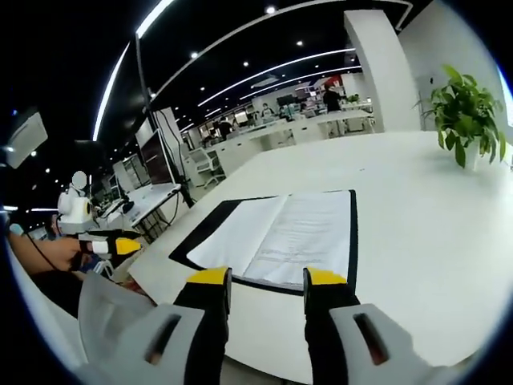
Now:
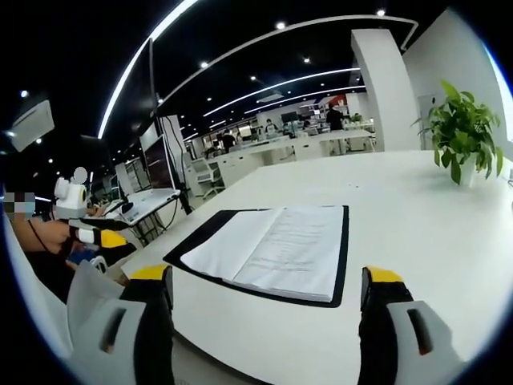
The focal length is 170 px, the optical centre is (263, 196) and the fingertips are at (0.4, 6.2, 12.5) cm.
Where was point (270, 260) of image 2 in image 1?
[280, 252]
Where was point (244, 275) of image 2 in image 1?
[254, 269]
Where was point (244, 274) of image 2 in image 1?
[254, 269]
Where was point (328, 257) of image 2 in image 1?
[340, 246]
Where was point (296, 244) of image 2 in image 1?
[306, 233]
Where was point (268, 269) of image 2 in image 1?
[279, 262]
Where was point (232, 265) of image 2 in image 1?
[240, 260]
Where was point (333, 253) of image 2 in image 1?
[343, 241]
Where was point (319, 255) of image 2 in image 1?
[330, 244]
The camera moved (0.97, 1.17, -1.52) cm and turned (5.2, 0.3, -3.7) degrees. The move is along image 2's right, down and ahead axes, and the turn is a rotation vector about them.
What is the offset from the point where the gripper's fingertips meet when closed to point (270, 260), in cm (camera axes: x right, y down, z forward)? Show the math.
Same point in image 1: (280, 252)
Lens distortion: too large to triangulate
Estimated depth ≈ 32.4 cm
Right of the camera ≈ 1.4 cm
Down from the camera ≈ 12.8 cm
Offset = (right, down, depth) - fingertips = (1.4, 12.8, 32.4) - (0.4, 6.2, 12.5) = (1.0, 6.6, 19.9) cm
Between the fingers? no
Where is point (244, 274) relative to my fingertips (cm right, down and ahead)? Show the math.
Same point in image 1: (254, 269)
Lens distortion: too large to triangulate
Estimated depth ≈ 30.1 cm
Right of the camera ≈ -3.8 cm
Down from the camera ≈ 15.1 cm
Offset = (right, down, depth) - fingertips = (-3.8, 15.1, 30.1) - (0.4, 6.2, 12.5) = (-4.2, 8.9, 17.6) cm
Between the fingers? no
